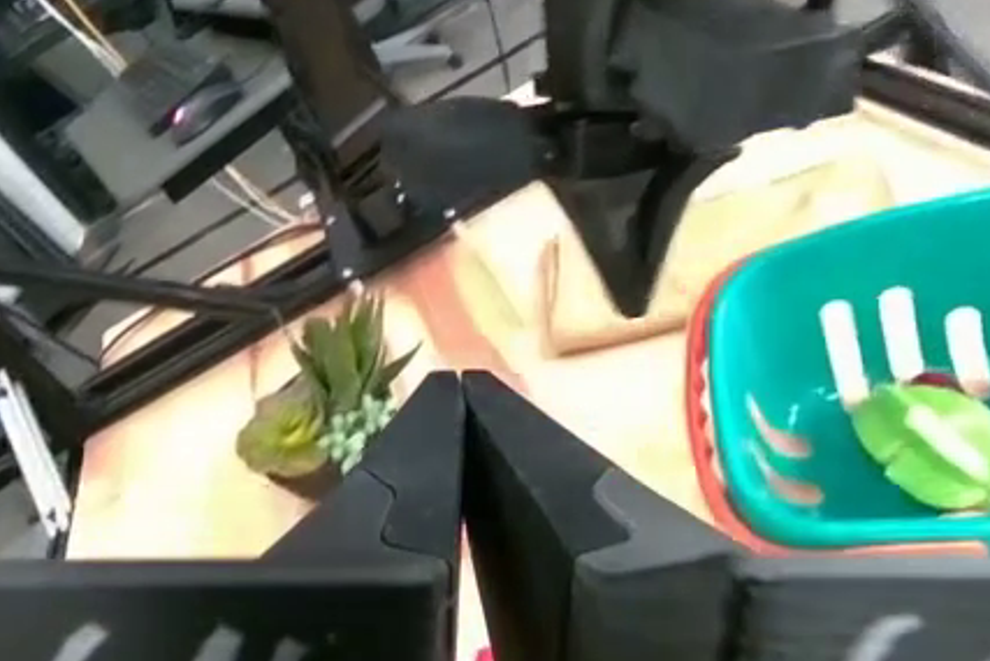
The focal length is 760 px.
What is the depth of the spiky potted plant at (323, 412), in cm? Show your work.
Actual size ≈ 12.5 cm
Edges: (282, 483), (381, 313)
Size in the image = √((381 − 282)² + (483 − 313)²) = 197 px
Depth = focal length × actual size / size in the image = 760 × 12.5 / 197 = 48.2 cm
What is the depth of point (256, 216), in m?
2.876
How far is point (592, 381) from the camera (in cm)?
49.0
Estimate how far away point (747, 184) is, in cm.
54.2
